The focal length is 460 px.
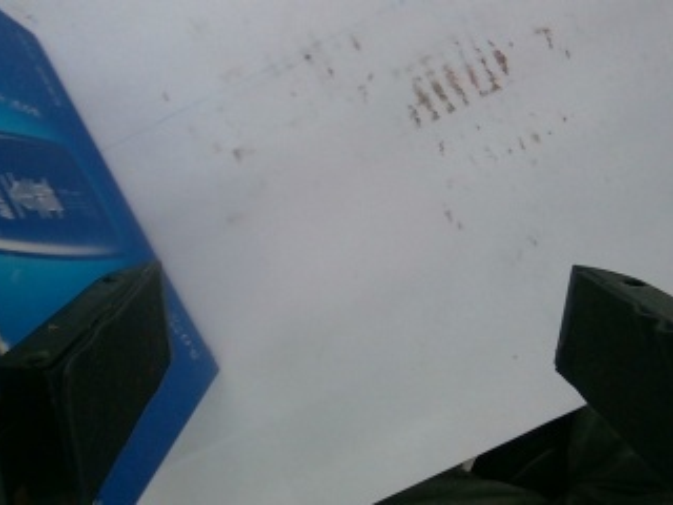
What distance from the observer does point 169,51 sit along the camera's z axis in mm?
284

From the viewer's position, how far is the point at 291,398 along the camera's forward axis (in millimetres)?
308

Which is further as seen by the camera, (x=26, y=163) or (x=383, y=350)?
(x=383, y=350)

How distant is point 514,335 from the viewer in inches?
12.42

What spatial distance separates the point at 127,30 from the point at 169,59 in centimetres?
3.2

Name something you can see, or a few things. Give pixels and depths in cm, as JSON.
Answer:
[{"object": "box", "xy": [28, 198], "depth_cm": 18.0}]

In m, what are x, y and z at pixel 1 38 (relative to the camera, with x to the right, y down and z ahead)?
(-0.174, -0.111, 0.227)

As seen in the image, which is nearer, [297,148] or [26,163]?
[26,163]

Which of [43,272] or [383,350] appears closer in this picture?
[43,272]

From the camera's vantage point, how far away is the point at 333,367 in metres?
0.308

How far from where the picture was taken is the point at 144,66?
0.283 metres

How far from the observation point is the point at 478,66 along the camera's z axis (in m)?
0.298

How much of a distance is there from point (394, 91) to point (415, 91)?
0.045 ft

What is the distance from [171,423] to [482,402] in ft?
0.692

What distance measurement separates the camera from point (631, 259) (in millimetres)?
317

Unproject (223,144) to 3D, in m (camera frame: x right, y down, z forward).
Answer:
(-0.073, -0.070, 0.291)

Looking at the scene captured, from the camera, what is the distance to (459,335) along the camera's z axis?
1.026 feet

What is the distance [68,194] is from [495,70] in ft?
0.864
